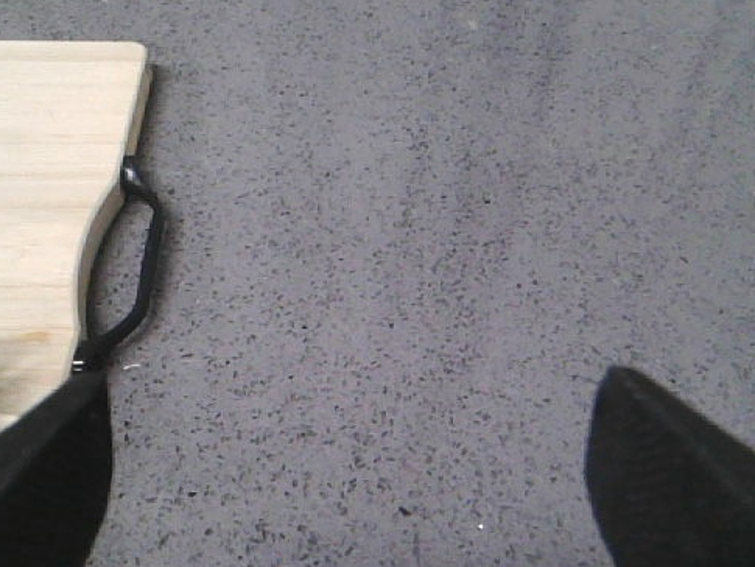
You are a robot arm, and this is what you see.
lateral correction for the black handle located at column 92, row 351 - 10 cm to the left
jaw tips to the black handle located at column 92, row 351 forward along the gripper's pointing direction - 15 cm
